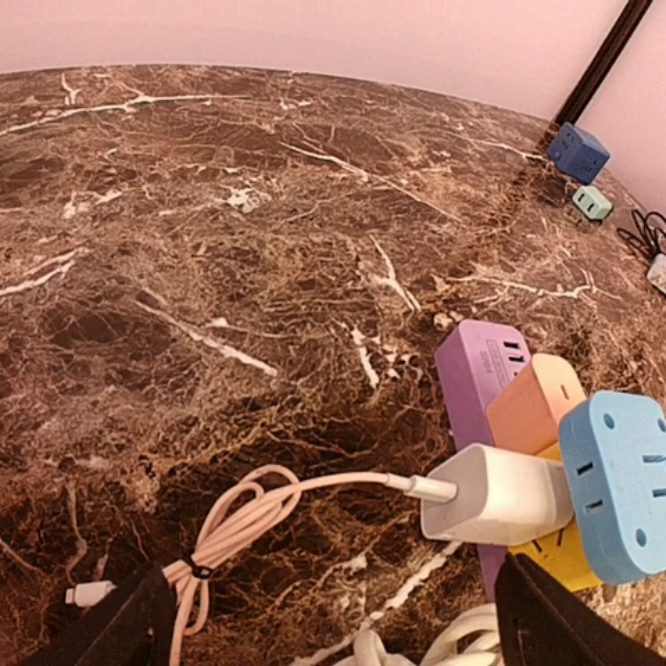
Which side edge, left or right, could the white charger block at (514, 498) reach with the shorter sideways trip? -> right
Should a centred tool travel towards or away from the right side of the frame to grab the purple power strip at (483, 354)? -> towards
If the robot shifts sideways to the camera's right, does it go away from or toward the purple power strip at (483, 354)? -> toward
